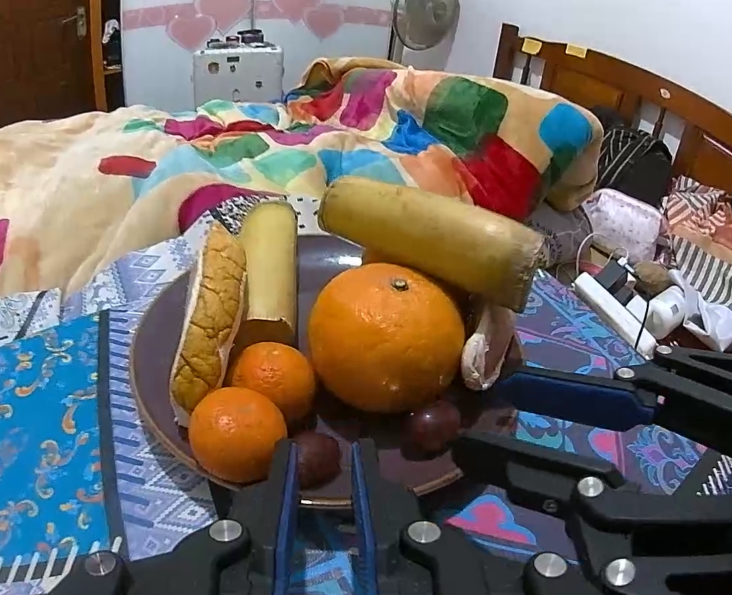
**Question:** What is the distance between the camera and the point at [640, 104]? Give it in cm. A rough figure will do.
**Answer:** 102 cm

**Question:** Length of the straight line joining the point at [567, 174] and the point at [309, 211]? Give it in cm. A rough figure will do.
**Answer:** 51 cm

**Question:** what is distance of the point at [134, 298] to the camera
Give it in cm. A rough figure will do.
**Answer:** 33 cm

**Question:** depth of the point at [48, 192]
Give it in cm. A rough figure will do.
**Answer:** 38 cm

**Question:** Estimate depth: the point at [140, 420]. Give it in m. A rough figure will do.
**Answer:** 0.16 m

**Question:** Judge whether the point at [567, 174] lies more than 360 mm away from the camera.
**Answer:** yep

